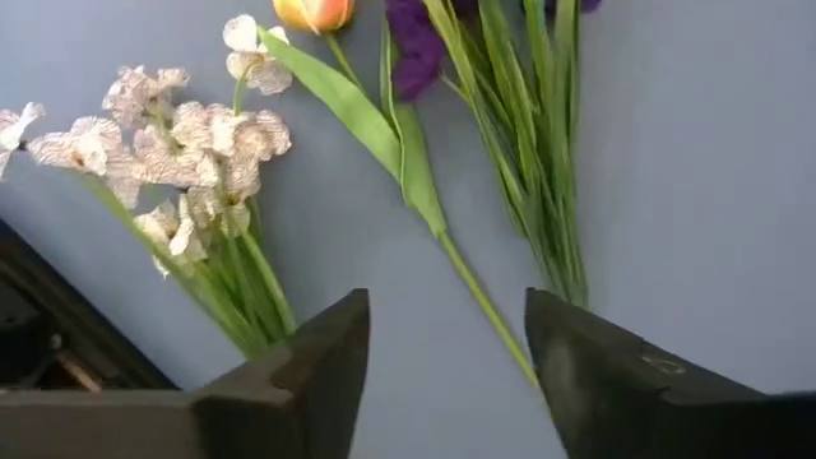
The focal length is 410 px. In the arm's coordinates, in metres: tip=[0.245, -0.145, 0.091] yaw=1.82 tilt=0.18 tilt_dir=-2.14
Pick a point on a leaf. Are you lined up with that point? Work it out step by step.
Leaf: pixel (321, 78)
Where the gripper would land: (456, 227)
Offset right in the picture ≈ -0.060 m
Offset up in the picture ≈ 0.070 m
Picture right, in the arm's axes = (cos(yaw), sin(yaw)) = (cos(1.82), sin(1.82)) = (-0.247, 0.969)
Picture up, in the arm's axes = (-sin(yaw), cos(yaw)) = (-0.969, -0.247)
Move = offset right * picture right + offset up * picture up = -0.060 * (-0.247, 0.969) + 0.070 * (-0.969, -0.247) = (-0.053, -0.075) m
Target = tip + move = (0.245, -0.145) + (-0.053, -0.075) = (0.192, -0.220) m
Distance to move = sqrt((-0.053)^2 + (-0.075)^2) = 0.092 m
Lined up (within 0.02 m)? 0.092 >= 0.02, so no
